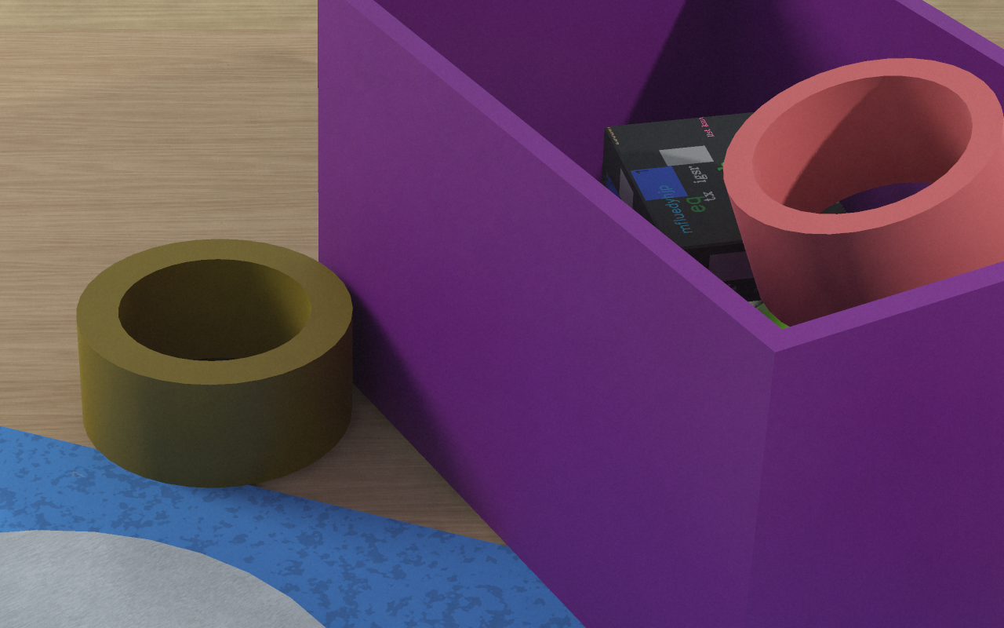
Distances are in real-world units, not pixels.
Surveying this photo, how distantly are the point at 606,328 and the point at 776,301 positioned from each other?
6.5cm

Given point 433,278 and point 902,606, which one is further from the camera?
point 433,278

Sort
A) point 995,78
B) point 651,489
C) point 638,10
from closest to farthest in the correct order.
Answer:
point 651,489
point 995,78
point 638,10

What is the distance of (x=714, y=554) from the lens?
0.810m

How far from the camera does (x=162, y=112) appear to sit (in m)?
1.234

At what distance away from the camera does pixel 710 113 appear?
109.5cm

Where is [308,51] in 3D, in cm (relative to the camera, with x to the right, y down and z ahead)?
(-10.0, -13.6, 129.7)

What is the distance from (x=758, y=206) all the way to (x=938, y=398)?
92mm

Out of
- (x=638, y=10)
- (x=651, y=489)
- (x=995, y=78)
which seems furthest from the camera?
(x=638, y=10)

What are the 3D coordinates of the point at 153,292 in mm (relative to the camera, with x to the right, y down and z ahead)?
(-142, -9, 1014)

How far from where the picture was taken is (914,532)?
82.8 centimetres

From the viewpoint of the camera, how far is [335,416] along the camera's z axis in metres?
0.987

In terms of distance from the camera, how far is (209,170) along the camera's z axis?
118.5 cm

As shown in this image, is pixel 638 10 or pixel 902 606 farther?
pixel 638 10

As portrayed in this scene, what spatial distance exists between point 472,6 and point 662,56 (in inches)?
4.11

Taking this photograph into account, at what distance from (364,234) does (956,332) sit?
0.282 m

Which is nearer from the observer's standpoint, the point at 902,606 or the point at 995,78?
the point at 902,606

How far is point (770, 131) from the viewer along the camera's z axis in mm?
875

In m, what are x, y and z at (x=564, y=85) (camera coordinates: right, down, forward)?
(0.026, -0.095, 1.044)

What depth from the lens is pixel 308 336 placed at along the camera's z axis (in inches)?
38.32

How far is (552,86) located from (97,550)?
0.282m

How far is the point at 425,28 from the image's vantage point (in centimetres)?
99.2

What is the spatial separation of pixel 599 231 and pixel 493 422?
129 millimetres
